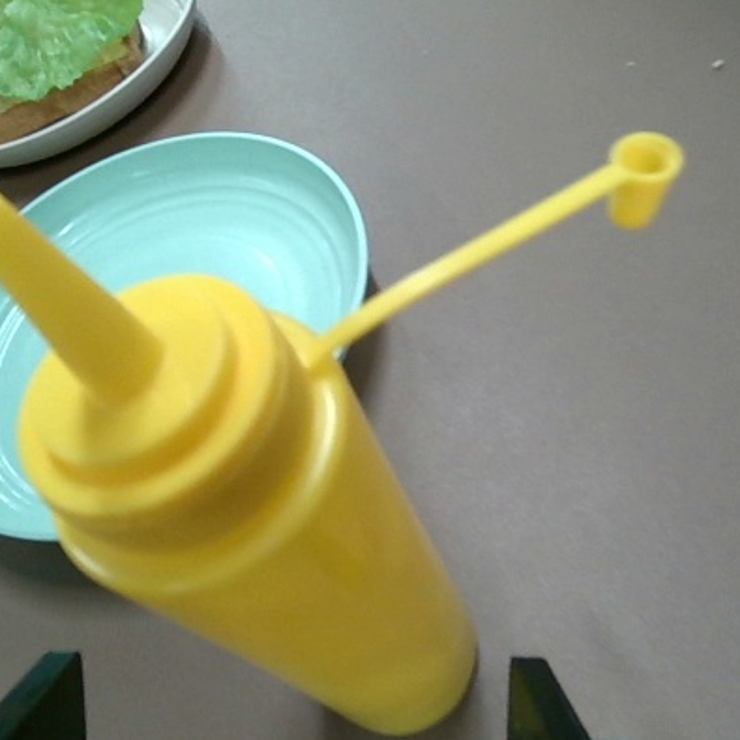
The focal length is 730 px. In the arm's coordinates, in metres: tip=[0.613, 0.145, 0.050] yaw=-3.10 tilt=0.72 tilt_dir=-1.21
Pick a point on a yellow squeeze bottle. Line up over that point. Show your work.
Yellow squeeze bottle: at (203, 458)
Where the gripper would land: (303, 673)
Error right in the picture ~ 0.019 m (measured in the arm's xy plane; from this camera angle, the point appears left of the landing spot)
Error up in the picture ~ 0.004 m
Picture right, in the arm's axes = (cos(yaw), sin(yaw)) = (cos(-3.10), sin(-3.10)) = (-0.999, -0.042)
Picture up, in the arm's axes = (-sin(yaw), cos(yaw)) = (0.042, -0.999)
Move = error right * picture right + error up * picture up = 0.019 * (-0.999, -0.042) + 0.004 * (0.042, -0.999) = (-0.019, -0.005) m
New position = tip + move = (0.613, 0.145) + (-0.019, -0.005) = (0.594, 0.140) m
Length of the move = sqrt((-0.019)**2 + (-0.005)**2) = 0.01965 m
Already lined up (within 0.02 m)? 0.01965 < 0.02, so yes
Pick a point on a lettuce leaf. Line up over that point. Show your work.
Lettuce leaf: at (36, 23)
Where the gripper would land: (303, 673)
Error right in the picture ~ -0.167 m
Error up in the picture ~ 0.359 m
Picture right, in the arm's axes = (cos(yaw), sin(yaw)) = (cos(-3.10), sin(-3.10)) = (-0.999, -0.042)
Picture up, in the arm's axes = (-sin(yaw), cos(yaw)) = (0.042, -0.999)
Move = error right * picture right + error up * picture up = -0.167 * (-0.999, -0.042) + 0.359 * (0.042, -0.999) = (0.182, -0.352) m
New position = tip + move = (0.613, 0.145) + (0.182, -0.352) = (0.795, -0.207) m
Length of the move = sqrt(0.182**2 + (-0.352)**2) = 0.396 m
Already lined up (within 0.02 m)? 0.396 >= 0.02, so no
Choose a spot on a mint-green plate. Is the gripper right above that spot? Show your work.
Mint-green plate: at (248, 210)
Where the gripper would land: (303, 673)
Error right in the picture ~ -0.047 m
Error up in the picture ~ 0.213 m
Picture right, in the arm's axes = (cos(yaw), sin(yaw)) = (cos(-3.10), sin(-3.10)) = (-0.999, -0.042)
Picture up, in the arm's axes = (-sin(yaw), cos(yaw)) = (0.042, -0.999)
Move = error right * picture right + error up * picture up = -0.047 * (-0.999, -0.042) + 0.213 * (0.042, -0.999) = (0.056, -0.211) m
New position = tip + move = (0.613, 0.145) + (0.056, -0.211) = (0.669, -0.066) m
Length of the move = sqrt(0.056**2 + (-0.211)**2) = 0.218 m
Lined up (within 0.02 m)? 0.218 >= 0.02, so no
